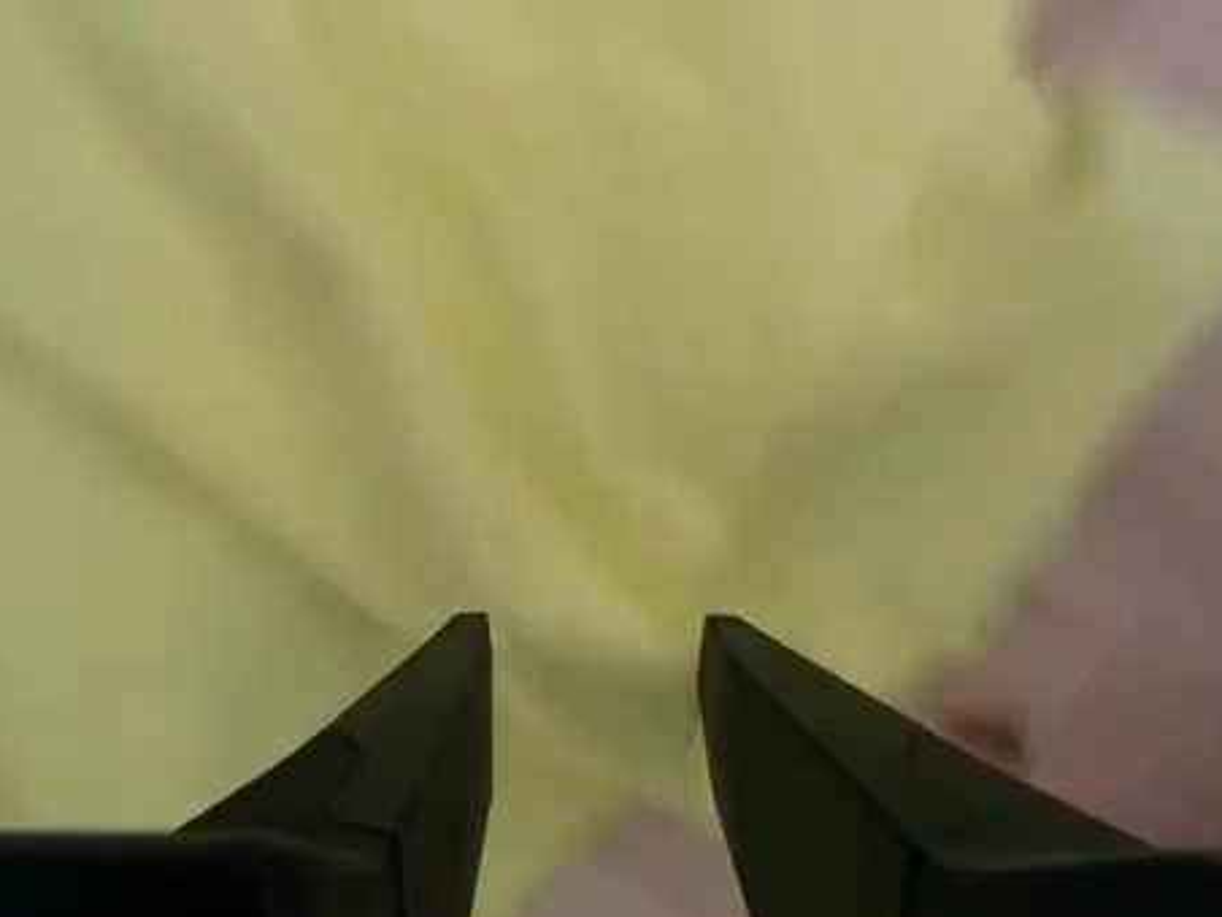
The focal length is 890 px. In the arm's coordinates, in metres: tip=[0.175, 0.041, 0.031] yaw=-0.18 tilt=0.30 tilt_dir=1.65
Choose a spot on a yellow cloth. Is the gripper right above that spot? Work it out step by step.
Yellow cloth: at (236, 328)
Going straight down, the gripper lands at: (598, 587)
Error right in the picture ~ -0.063 m
Error up in the picture ~ 0.043 m
Picture right, in the arm's axes = (cos(yaw), sin(yaw)) = (cos(-0.18), sin(-0.18)) = (0.984, -0.179)
Picture up, in the arm's axes = (-sin(yaw), cos(yaw)) = (0.179, 0.984)
Move = error right * picture right + error up * picture up = -0.063 * (0.984, -0.179) + 0.043 * (0.179, 0.984) = (-0.054, 0.054) m
Goal = tip + move = (0.175, 0.041) + (-0.054, 0.054) = (0.121, 0.095) m
Length of the move = sqrt((-0.054)**2 + 0.054**2) = 0.076 m
Lined up (within 0.02 m)? 0.076 >= 0.02, so no
